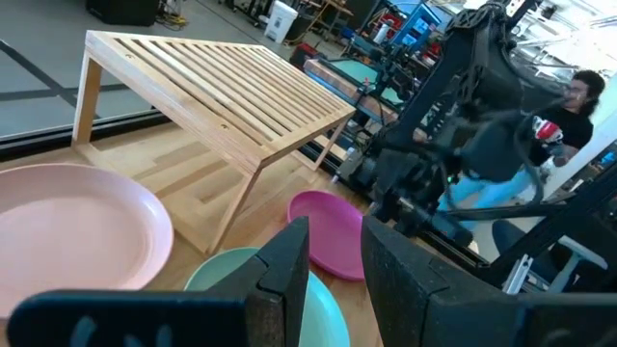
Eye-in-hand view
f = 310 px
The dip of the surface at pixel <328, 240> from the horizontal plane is 1 degree.
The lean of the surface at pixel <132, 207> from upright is 47 degrees.
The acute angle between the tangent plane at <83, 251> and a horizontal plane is 0 degrees.
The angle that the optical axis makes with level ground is 28 degrees.
